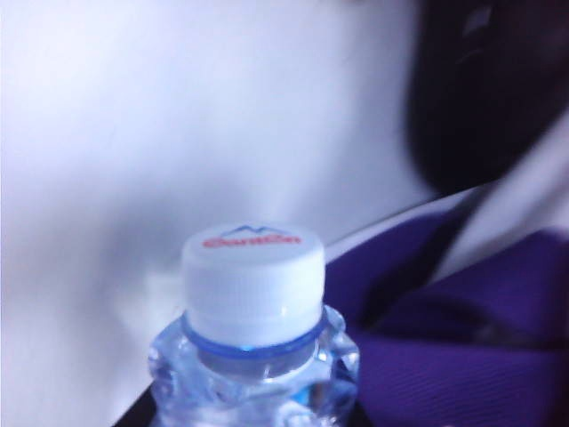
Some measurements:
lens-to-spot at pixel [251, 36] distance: 13 centimeters
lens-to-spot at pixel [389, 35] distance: 15 centimeters
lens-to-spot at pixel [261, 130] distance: 13 centimeters
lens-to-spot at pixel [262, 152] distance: 14 centimeters
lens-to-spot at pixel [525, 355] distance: 12 centimeters
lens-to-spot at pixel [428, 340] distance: 13 centimeters
